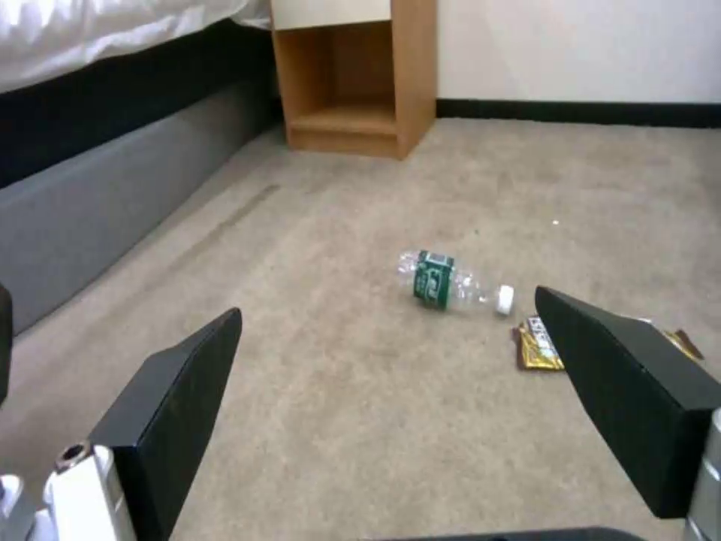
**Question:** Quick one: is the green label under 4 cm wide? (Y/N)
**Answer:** N.

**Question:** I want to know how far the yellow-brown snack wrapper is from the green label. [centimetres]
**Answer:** Roughly 14.9 cm.

